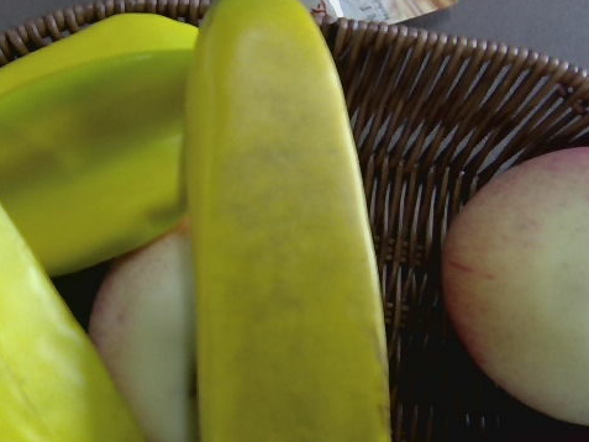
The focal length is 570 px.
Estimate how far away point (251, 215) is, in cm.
9.1
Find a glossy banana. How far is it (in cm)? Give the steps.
Location: (73, 130)
Endpoints: (55, 43), (146, 242)
Apparent size = sqrt((146 - 55)^2 + (242 - 43)^2) = 219 px
Physical size ≈ 6.2 cm
Depth = focal length * physical size / apparent size = 570 * 6.2 / 219 = 16.1 cm
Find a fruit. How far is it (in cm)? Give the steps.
Location: (534, 251)
Endpoints: (534, 158), (534, 406)
Apparent size = 406 - 158 = 248 px
Physical size ≈ 7.5 cm
Depth = focal length * physical size / apparent size = 570 * 7.5 / 248 = 17.2 cm
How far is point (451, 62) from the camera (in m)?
0.187
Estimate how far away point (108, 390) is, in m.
0.125
